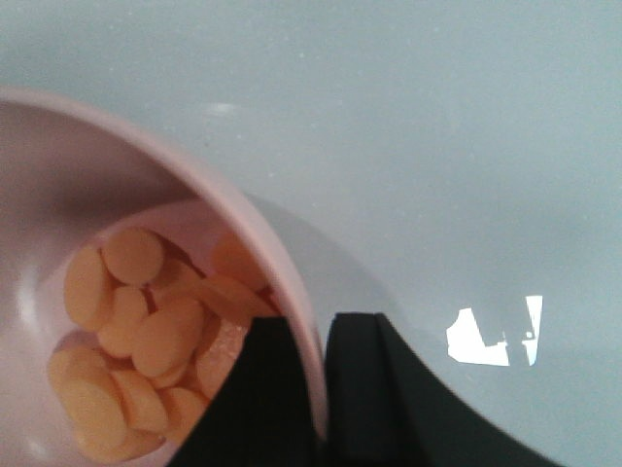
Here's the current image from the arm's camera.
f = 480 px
[request] What's the z-distance of the spot at pixel x=511, y=246 from the camera? Reply in plain English.
[reply] Looks like 13.9 centimeters.
[request] What is the depth value of the ham at x=147, y=341? Reply in plain English.
[reply] It's about 14.5 centimeters away.
[request] What is the distance between the camera and the spot at pixel x=486, y=413? Reply in plain English.
[reply] Depth: 15.0 centimeters.
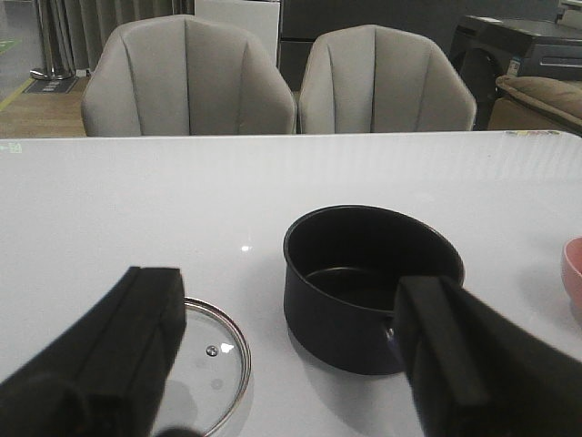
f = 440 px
[request] What's the z-distance of the lid at x=207, y=360 from the camera? Reply in plain English.
[reply] Looks like 41.4 centimeters.
[request] What is the depth value of the spot at pixel x=156, y=106? Reply in plain English.
[reply] It's about 107.6 centimeters away.
[request] What is the distance between the camera and the spot at pixel x=530, y=369? Reply in plain English.
[reply] Depth: 7.2 centimeters.
